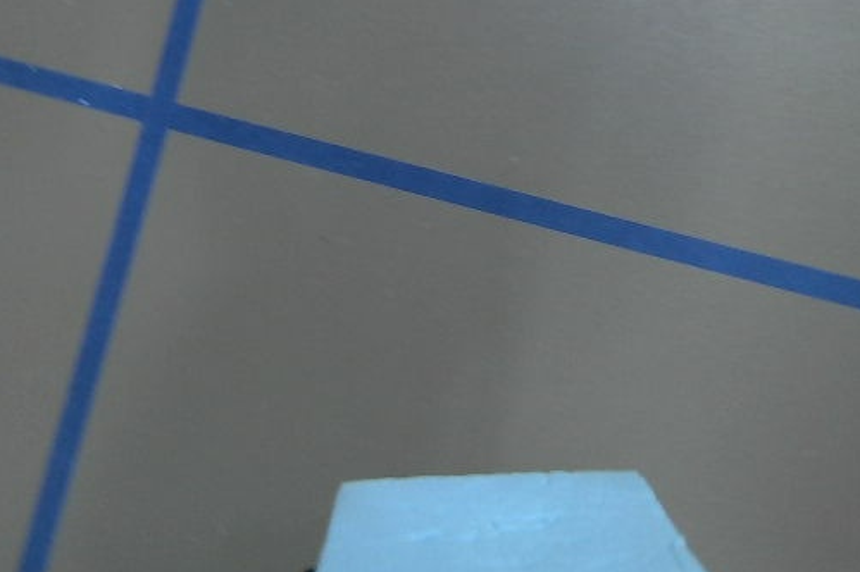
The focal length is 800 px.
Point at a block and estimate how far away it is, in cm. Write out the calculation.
Location: (512, 528)
Endpoints: (330, 529), (676, 529)
Size in the image = 676 - 330 = 346 px
True size ≈ 6.0 cm
Depth = focal length * true size / size in the image = 800 * 6.0 / 346 = 13.9 cm
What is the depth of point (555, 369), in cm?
28.7
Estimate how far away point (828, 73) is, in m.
0.29
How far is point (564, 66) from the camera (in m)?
0.29
